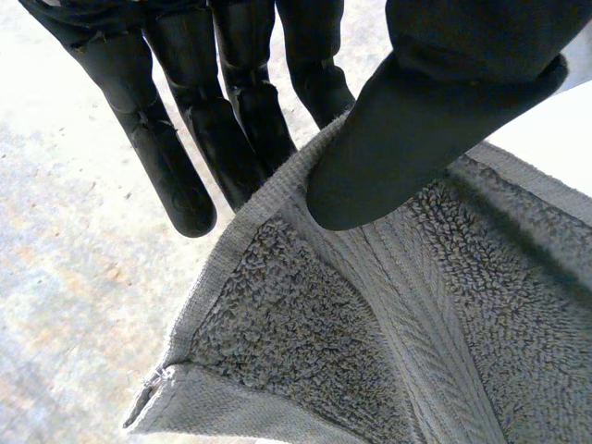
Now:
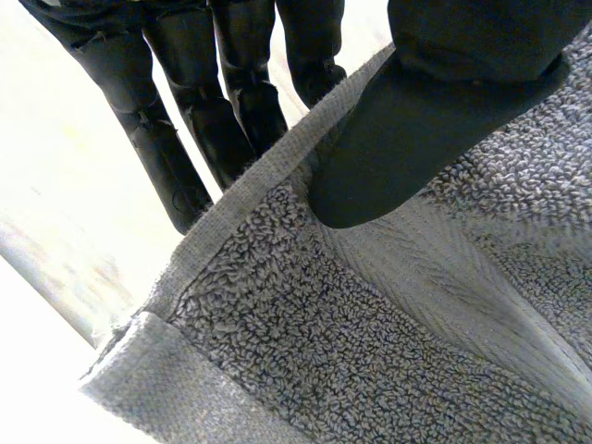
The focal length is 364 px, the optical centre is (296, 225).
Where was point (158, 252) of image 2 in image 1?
[83, 351]
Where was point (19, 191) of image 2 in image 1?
out of view
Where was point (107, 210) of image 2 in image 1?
[22, 315]
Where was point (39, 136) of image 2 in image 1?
out of view
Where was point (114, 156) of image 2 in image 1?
[26, 259]
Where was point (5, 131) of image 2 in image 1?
out of view
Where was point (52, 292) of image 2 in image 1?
out of view
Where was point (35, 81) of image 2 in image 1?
out of view
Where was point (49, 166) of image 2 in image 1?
out of view
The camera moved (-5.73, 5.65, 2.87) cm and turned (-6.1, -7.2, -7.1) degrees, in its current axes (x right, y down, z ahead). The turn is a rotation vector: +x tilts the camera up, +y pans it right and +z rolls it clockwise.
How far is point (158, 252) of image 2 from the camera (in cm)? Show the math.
In image 1: (83, 351)
Lens distortion: small
Corrected for the turn = (83, 351) rotated by (6.1, 7.2, 7.1) degrees = (135, 281)
Parallax in y = 281 - 252 = 29 px
Pixels from centre = 281 - 225 = 56 px
Depth = (focal length * move down - pixels from centre * move ahead) / parallax = (364 * 5.65 - 56 * 2.87) / 29 = (2056.6 - 160.72) / 29 = 1895.88 / 29 = 65.4 cm
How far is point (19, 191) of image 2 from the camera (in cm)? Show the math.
In image 1: out of view, so can't triangulate
Estimated depth ≈ 60.4 cm
